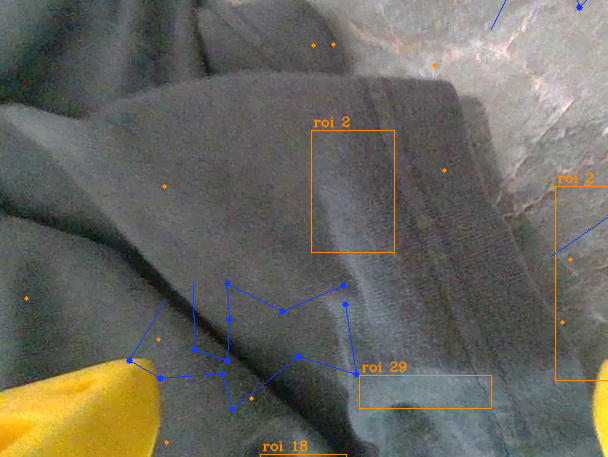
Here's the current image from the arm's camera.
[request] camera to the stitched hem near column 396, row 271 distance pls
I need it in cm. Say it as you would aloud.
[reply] thirteen centimetres
